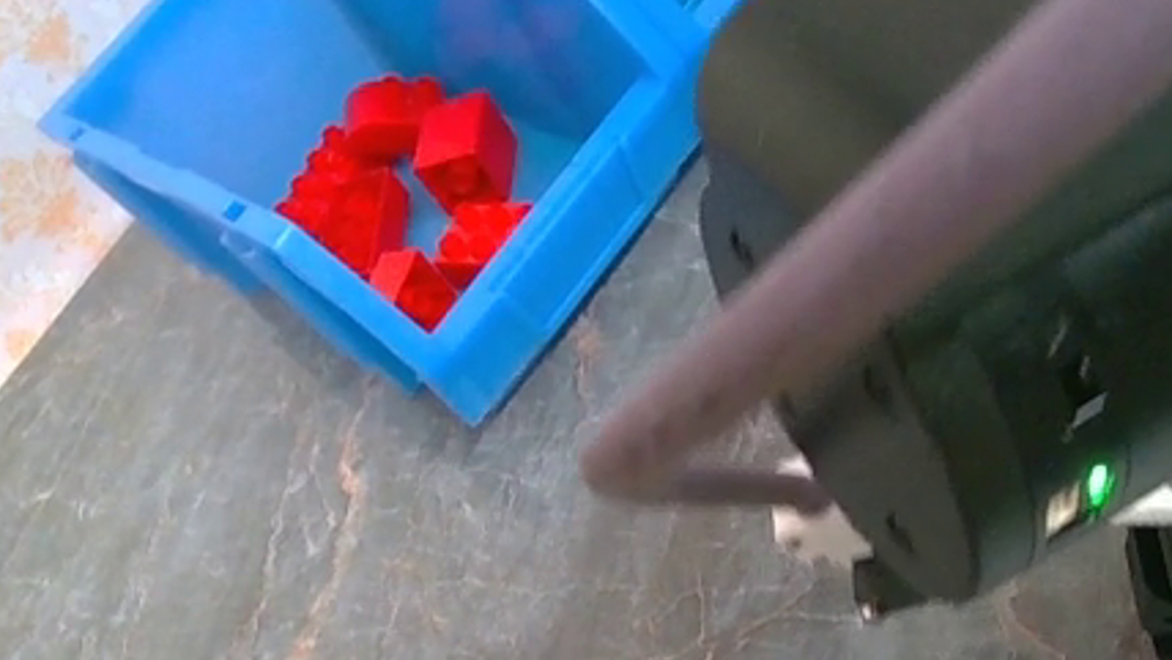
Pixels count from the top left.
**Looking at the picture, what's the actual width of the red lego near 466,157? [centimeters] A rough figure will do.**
roughly 5cm

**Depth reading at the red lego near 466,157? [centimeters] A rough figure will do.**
Roughly 46cm.

